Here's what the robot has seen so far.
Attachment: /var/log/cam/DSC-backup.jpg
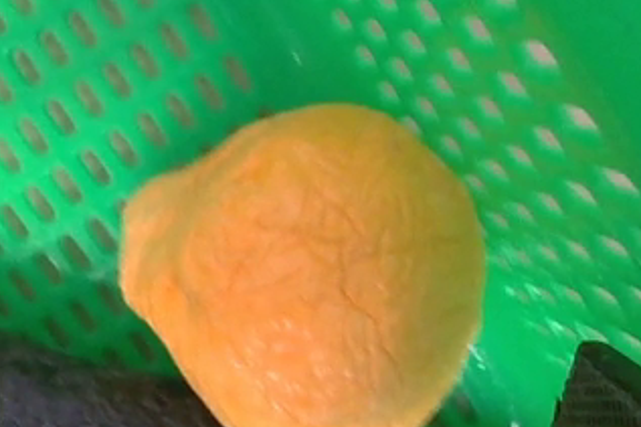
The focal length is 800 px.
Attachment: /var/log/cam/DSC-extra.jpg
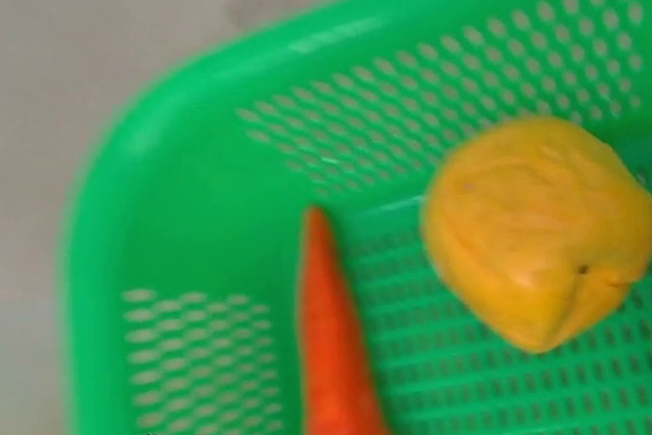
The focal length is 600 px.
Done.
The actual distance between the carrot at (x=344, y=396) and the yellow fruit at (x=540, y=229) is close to 10.7 centimeters.
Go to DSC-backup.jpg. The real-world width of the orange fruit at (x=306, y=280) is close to 4.9 centimeters.
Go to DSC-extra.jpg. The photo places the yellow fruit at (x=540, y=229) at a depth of 17.3 centimeters.
